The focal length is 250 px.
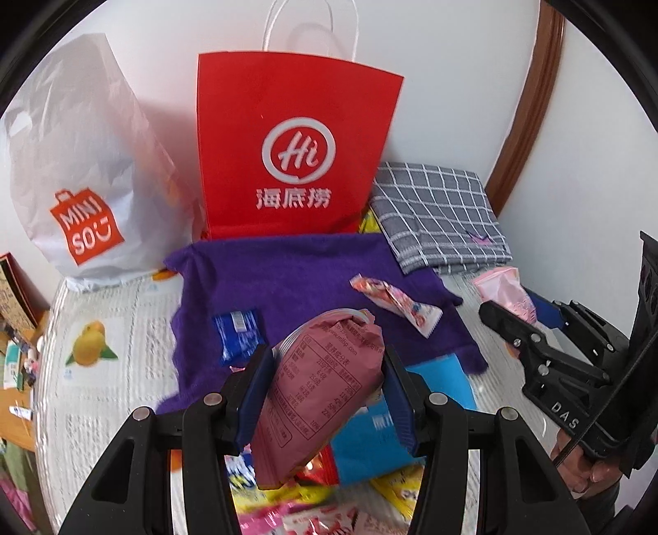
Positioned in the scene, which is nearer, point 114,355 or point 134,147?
point 134,147

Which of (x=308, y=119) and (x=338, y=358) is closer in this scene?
(x=338, y=358)

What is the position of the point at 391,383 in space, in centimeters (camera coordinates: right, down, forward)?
(2.6, 3.8, 9.1)

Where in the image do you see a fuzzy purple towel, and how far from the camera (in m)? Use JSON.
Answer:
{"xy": [296, 272], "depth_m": 0.341}

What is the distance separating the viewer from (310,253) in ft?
1.157

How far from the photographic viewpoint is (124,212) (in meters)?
0.199

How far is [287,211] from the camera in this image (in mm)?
320

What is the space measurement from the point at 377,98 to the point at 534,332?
0.276 meters

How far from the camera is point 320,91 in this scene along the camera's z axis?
0.206 metres

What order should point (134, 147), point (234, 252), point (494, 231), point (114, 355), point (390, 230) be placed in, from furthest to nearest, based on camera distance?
1. point (494, 231)
2. point (390, 230)
3. point (234, 252)
4. point (114, 355)
5. point (134, 147)

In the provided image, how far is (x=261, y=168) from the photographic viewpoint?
26.1 centimetres

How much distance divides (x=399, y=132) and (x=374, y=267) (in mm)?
274

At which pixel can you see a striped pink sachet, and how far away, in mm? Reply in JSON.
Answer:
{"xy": [395, 303], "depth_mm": 312}

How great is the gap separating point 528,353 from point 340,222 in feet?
0.987

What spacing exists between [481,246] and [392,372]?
43.3 centimetres

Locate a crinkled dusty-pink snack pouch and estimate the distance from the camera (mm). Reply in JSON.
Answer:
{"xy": [319, 395], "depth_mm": 90}

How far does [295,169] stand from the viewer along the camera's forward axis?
0.899 ft

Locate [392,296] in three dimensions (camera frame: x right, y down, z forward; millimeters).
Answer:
(87, 14, 314)

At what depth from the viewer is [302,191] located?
0.303m

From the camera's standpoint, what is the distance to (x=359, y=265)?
36.8cm

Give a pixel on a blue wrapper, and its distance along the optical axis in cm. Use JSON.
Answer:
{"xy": [239, 336], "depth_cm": 24.6}

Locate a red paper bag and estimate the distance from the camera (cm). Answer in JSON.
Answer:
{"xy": [296, 144], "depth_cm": 24.9}

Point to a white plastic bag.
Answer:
(82, 173)
